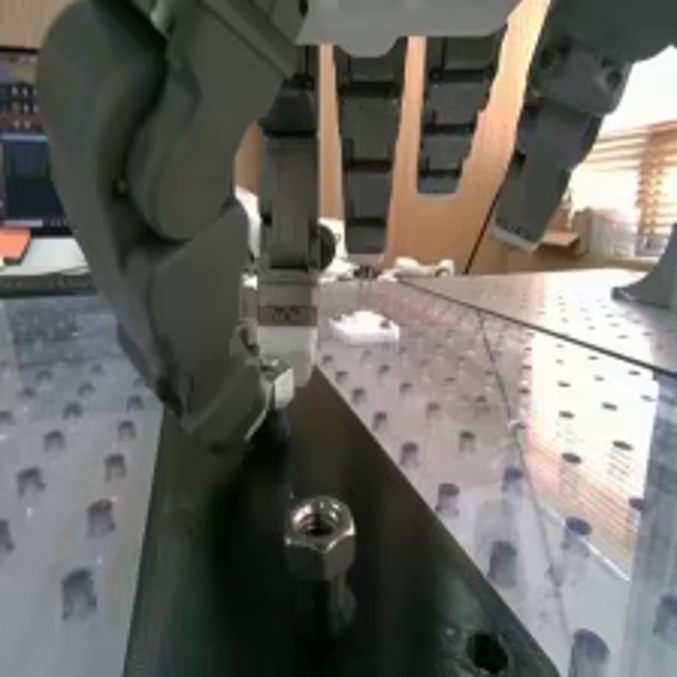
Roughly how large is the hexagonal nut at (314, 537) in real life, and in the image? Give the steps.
Actual size ≈ 1.2 cm
Opposite edges: (285, 537), (355, 537)
Apparent size = 355 - 285 = 70 px
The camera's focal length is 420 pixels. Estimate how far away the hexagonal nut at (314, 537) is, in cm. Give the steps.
Distance = focal length × actual size / apparent size = 420 × 1.2 / 70 = 7.2 cm
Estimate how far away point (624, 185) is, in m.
2.69
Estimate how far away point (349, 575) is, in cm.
8.7
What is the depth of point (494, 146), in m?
3.19
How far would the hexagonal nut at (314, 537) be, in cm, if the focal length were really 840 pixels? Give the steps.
Distance = focal length × actual size / apparent size = 840 × 1.2 / 70 = 14.4 cm
